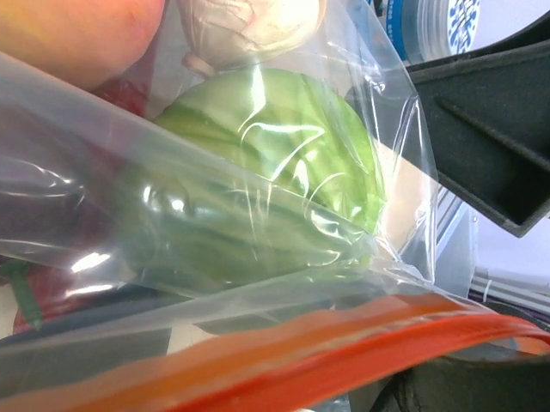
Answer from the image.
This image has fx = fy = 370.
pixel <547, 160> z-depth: 126 mm.
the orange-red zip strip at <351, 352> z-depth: 70 mm.
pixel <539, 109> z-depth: 124 mm.
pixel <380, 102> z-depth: 141 mm.
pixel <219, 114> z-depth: 120 mm.
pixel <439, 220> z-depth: 476 mm.
